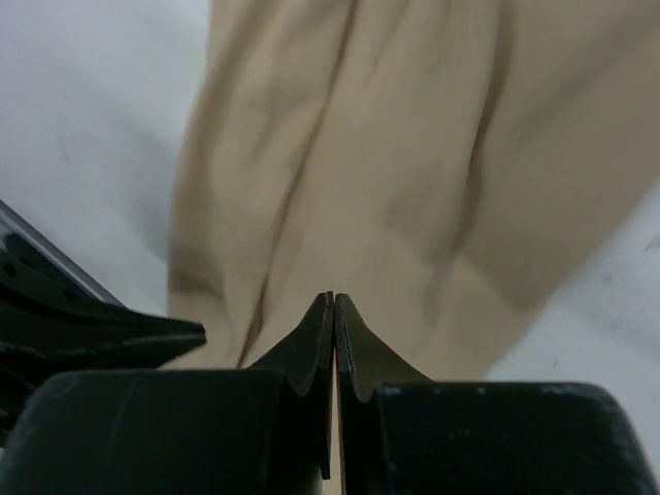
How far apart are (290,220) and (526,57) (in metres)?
0.138

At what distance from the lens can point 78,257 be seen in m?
0.387

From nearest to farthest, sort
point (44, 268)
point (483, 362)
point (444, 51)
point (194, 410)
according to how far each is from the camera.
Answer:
point (194, 410) → point (444, 51) → point (483, 362) → point (44, 268)

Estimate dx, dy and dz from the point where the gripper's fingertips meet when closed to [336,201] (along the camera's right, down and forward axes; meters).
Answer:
(0.001, -0.044, 0.057)

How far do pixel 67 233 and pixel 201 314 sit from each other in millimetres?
184

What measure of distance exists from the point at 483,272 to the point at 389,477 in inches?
6.32

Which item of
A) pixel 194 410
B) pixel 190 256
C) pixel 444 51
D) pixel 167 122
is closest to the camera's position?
pixel 194 410

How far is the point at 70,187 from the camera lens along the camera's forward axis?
0.345 m

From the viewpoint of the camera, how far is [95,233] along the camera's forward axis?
0.354 meters

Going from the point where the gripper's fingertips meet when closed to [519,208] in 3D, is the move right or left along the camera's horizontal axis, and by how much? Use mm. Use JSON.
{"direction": "right", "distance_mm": 74}

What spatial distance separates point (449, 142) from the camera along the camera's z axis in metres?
0.164

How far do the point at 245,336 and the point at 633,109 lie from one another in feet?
0.784

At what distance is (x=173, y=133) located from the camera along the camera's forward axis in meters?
0.255

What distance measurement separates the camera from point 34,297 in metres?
0.190

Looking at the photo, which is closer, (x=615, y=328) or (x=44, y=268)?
(x=615, y=328)

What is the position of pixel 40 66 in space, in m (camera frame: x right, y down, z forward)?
(-0.223, -0.140, 0.300)

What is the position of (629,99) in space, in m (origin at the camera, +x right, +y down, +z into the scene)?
(0.098, -0.052, 0.134)

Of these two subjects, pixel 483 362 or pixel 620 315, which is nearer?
pixel 620 315

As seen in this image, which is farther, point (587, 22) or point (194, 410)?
point (587, 22)

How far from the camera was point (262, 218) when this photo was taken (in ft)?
0.774

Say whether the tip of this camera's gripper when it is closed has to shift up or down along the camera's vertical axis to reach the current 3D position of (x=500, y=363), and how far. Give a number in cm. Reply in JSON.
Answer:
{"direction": "down", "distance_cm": 3.6}

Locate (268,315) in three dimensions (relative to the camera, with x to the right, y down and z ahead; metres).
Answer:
(-0.045, 0.039, 0.263)

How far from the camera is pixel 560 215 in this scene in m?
0.156

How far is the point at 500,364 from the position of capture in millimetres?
198

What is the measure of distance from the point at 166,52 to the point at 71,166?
0.163 meters

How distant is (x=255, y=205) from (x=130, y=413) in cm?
21.0

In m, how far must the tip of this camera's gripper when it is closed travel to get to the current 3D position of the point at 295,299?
0.099
